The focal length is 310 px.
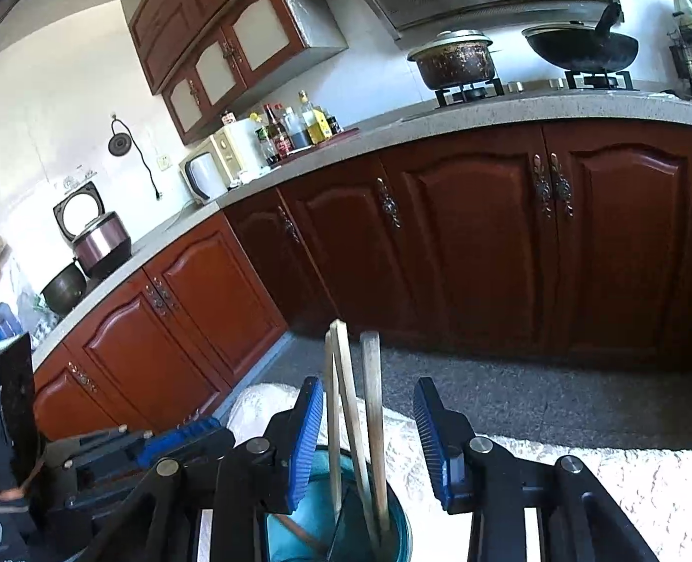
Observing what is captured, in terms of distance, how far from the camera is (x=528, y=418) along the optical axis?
729mm

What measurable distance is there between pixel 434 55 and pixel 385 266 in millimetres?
652

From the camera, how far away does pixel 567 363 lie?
2.543ft

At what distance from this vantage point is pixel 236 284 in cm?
129.8

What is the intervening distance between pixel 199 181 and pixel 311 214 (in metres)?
0.644

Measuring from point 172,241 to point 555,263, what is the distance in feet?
4.182

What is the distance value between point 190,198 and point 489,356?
174.1 cm

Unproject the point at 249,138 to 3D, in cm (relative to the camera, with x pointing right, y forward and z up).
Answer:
(-45.7, 129.3, 67.7)

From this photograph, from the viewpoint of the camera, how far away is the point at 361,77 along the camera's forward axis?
113.6 centimetres

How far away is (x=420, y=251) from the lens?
846 mm

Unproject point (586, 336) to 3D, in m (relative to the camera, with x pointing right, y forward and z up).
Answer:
(0.675, 0.665, -0.141)

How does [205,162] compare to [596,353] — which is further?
[205,162]

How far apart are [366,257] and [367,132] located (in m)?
0.388

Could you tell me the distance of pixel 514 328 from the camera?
80.6 cm

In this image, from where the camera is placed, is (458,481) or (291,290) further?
(291,290)

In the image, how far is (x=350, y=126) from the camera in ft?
4.267

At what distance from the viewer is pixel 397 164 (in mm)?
725

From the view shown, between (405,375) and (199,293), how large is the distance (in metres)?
0.874

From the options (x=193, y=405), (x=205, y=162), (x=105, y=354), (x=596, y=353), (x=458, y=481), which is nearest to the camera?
(x=458, y=481)

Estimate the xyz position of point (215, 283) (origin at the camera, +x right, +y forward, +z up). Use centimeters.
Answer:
(-54.8, 121.9, -0.3)

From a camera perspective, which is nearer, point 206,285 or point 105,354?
point 105,354

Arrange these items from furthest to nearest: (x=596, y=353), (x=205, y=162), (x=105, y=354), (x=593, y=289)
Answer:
(x=205, y=162), (x=105, y=354), (x=596, y=353), (x=593, y=289)

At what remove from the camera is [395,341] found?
3.772 feet
